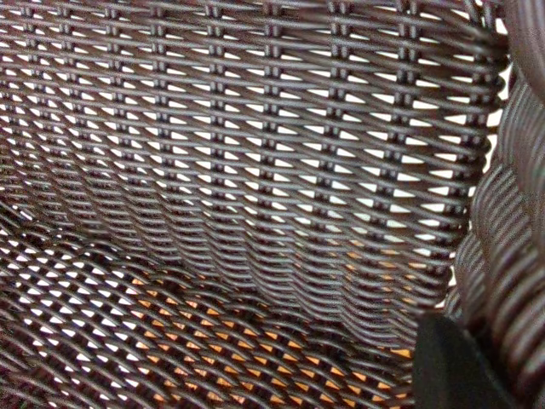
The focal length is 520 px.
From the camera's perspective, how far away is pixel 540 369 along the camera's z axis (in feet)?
0.318

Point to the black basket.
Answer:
(255,170)
